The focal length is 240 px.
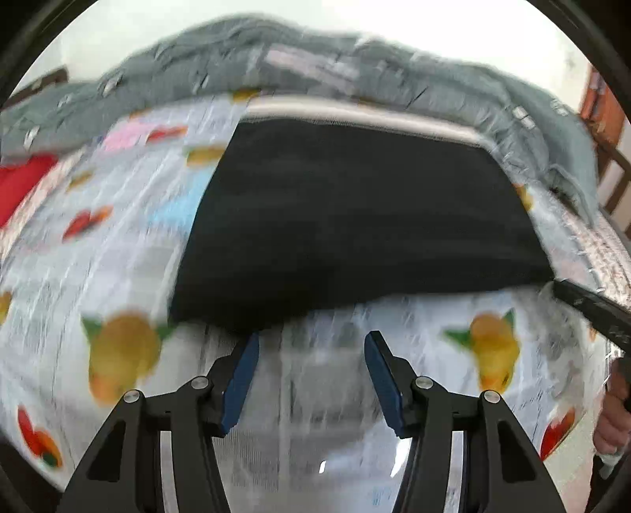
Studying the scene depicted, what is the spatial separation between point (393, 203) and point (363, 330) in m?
0.089

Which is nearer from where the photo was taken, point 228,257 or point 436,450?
point 436,450

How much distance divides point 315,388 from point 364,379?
0.087 feet

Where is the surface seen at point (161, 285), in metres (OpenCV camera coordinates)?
(-0.100, 0.007, 0.140)

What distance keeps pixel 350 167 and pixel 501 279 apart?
149mm

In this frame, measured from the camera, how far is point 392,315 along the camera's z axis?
139 mm

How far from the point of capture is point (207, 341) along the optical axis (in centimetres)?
12.2

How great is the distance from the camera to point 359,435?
3.98 inches

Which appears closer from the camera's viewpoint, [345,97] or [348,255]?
[348,255]

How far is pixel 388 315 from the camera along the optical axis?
0.454 ft

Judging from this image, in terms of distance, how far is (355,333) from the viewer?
0.431ft

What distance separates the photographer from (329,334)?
0.130m

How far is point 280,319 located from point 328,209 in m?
0.074

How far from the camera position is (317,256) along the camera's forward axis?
0.126 metres

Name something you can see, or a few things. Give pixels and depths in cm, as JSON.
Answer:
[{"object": "black pants", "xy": [347, 221], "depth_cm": 14.3}, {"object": "white striped waistband", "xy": [354, 111], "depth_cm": 23.8}]

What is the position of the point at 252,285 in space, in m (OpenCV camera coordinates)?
(-0.029, 0.005, 0.116)

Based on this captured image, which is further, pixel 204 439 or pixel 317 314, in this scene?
pixel 317 314

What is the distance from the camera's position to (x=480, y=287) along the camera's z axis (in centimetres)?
14.6
